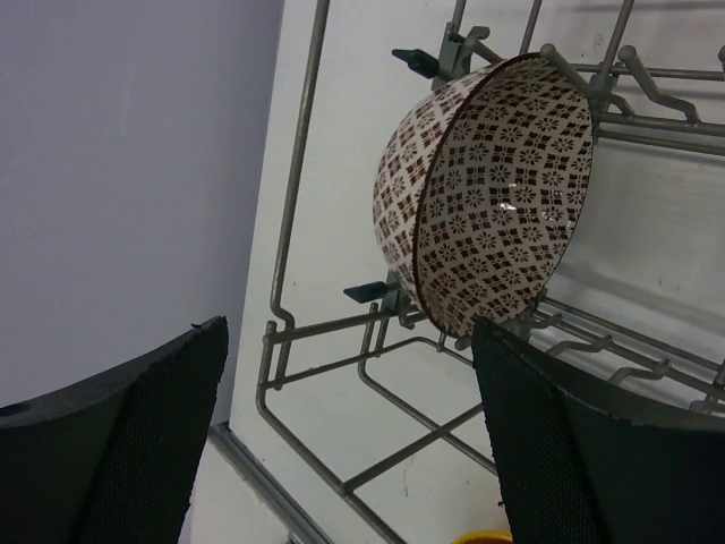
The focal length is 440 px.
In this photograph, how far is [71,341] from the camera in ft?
1.449

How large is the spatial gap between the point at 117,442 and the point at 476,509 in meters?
0.301

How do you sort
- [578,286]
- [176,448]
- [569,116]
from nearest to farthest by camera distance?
[176,448] → [569,116] → [578,286]

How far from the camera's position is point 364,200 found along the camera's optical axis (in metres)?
0.372

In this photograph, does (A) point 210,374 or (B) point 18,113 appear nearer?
(A) point 210,374

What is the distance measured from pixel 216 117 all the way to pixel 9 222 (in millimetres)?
210

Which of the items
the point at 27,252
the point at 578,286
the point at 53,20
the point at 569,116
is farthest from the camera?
the point at 27,252

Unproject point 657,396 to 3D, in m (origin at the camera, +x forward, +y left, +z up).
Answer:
(0.234, -0.154, -0.064)

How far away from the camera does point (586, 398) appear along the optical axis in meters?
0.080

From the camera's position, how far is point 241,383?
541 millimetres

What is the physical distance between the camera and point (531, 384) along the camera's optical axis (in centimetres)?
9.8

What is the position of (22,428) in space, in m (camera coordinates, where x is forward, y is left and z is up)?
(0.062, 0.049, -0.022)

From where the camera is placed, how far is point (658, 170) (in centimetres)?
22.3

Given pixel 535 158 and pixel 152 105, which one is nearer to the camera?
pixel 535 158

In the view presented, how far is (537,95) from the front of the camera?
182 mm

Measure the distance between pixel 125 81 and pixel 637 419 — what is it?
1.521ft

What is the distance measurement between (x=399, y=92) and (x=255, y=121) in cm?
21.9

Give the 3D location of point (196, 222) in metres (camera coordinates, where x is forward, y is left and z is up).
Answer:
(0.489, 0.192, 0.059)

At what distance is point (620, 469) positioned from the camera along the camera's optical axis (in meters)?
0.069

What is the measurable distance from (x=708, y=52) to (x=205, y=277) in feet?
1.592

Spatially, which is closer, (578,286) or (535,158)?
(535,158)

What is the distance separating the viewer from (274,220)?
46.4 cm

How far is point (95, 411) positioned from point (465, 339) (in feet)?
0.462
